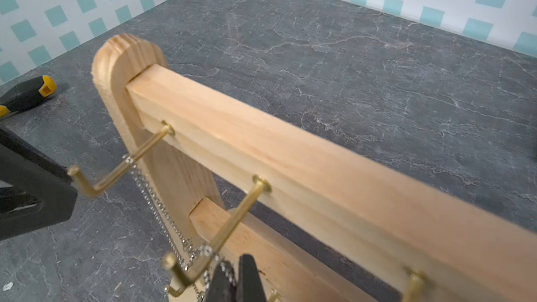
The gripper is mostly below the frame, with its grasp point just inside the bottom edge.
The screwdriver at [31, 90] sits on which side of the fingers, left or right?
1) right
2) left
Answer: 2)
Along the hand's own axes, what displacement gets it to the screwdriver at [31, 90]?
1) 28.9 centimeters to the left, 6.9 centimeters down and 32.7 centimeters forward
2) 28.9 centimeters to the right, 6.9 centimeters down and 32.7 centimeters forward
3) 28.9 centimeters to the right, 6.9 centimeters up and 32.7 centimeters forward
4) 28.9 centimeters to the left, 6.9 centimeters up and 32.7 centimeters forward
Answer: 1)
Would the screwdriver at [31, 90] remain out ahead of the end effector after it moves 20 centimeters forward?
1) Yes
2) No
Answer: 1)
